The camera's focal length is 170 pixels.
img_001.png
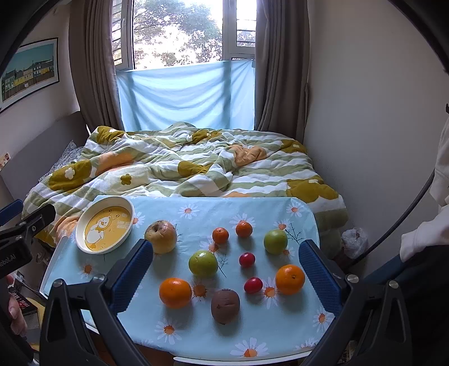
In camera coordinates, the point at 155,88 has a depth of 1.3 m.
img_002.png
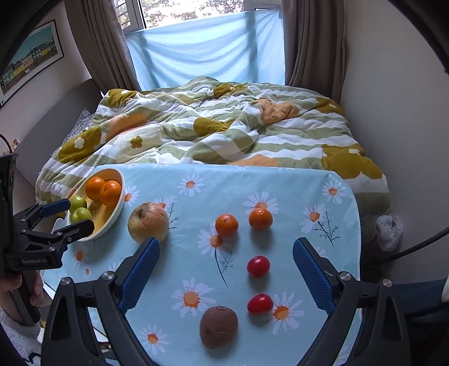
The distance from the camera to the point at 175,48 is 1.0 m.
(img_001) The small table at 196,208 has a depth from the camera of 0.5 m.
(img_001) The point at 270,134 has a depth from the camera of 1.3 m.
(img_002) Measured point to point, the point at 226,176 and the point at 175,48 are 1.4 m apart.
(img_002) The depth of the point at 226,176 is 0.4 m.
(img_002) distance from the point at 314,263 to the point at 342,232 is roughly 0.2 m
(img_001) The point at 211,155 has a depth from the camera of 1.0 m.
